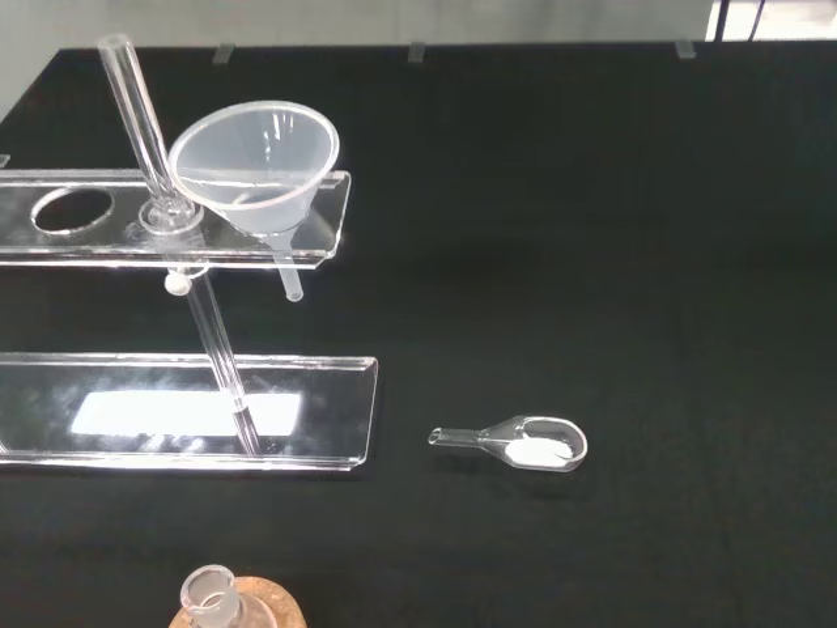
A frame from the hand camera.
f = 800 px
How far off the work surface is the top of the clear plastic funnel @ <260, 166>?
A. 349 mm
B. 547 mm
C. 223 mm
C
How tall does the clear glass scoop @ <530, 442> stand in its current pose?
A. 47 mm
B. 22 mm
B
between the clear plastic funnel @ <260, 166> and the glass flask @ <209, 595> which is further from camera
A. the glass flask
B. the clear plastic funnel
B
